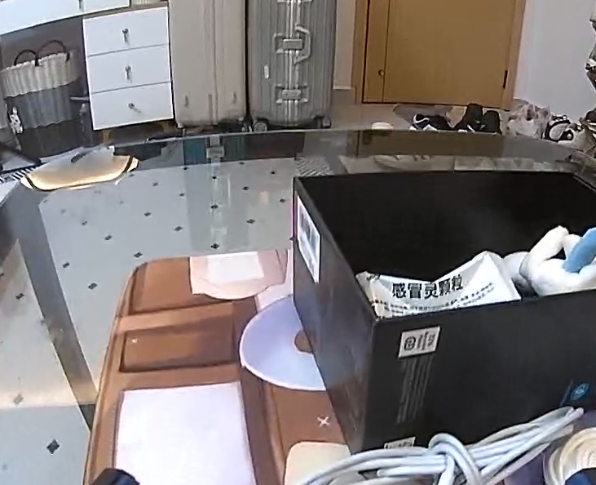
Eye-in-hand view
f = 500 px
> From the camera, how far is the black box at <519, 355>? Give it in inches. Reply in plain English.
Along the camera's viewing axis, the black box at <519, 355> is 6.4 in out.
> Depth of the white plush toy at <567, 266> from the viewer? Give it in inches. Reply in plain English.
The distance between the lens and the white plush toy at <567, 266> is 8.4 in.
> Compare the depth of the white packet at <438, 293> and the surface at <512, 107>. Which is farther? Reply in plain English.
Measured from the camera, the farther of the white packet at <438, 293> and the surface at <512, 107> is the surface at <512, 107>.
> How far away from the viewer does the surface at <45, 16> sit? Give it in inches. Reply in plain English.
From where the picture was taken, the surface at <45, 16> is about 65.8 in away.
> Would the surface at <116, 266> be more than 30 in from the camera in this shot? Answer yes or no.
no
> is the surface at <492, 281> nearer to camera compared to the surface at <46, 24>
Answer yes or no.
yes
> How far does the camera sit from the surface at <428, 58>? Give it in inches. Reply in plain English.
The camera sees the surface at <428, 58> at a depth of 98.5 in.
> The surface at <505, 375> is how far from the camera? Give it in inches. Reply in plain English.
From where the picture was taken, the surface at <505, 375> is about 6.5 in away.
